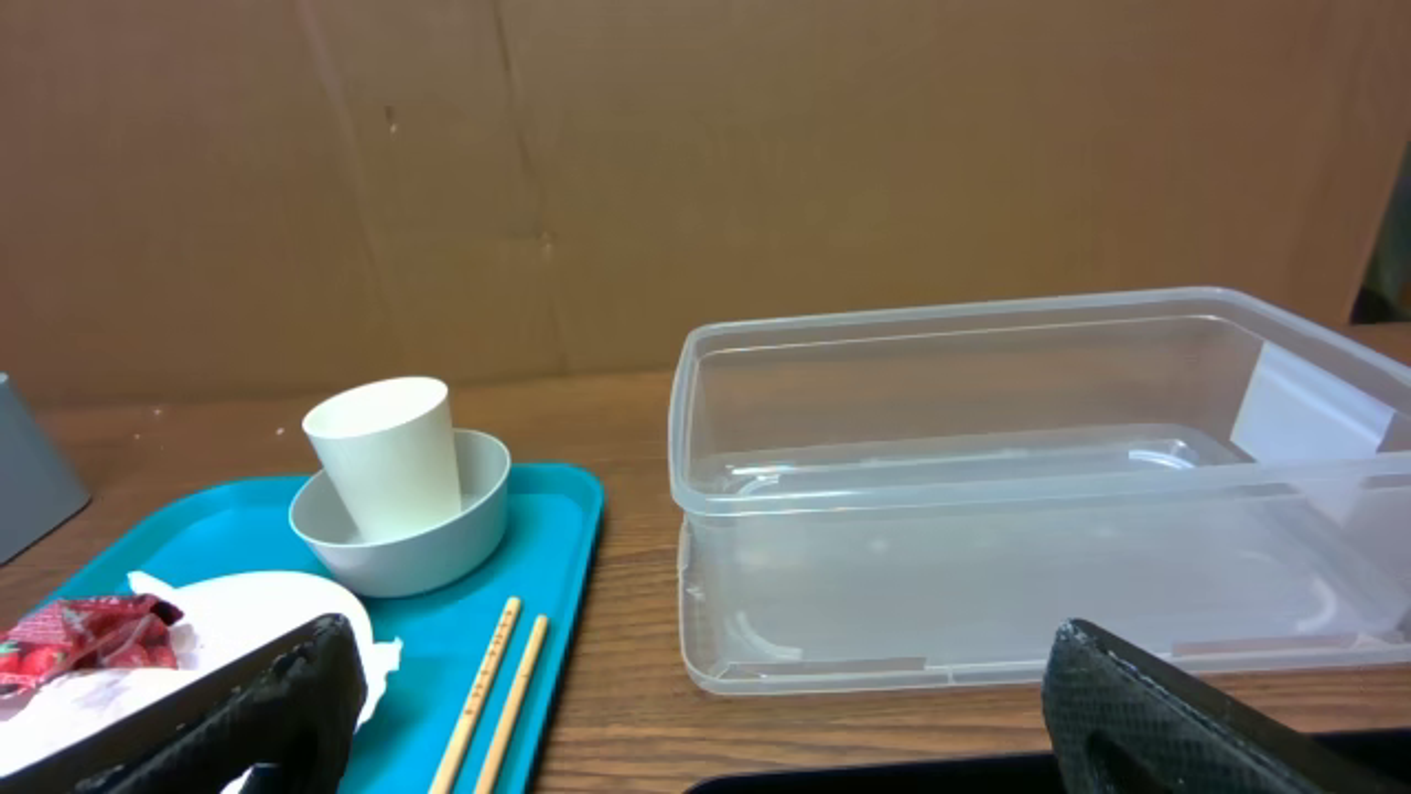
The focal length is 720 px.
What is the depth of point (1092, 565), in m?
0.279
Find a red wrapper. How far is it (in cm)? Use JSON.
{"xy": [91, 631], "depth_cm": 32.8}
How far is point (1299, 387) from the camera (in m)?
0.355
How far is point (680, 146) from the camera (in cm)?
56.0
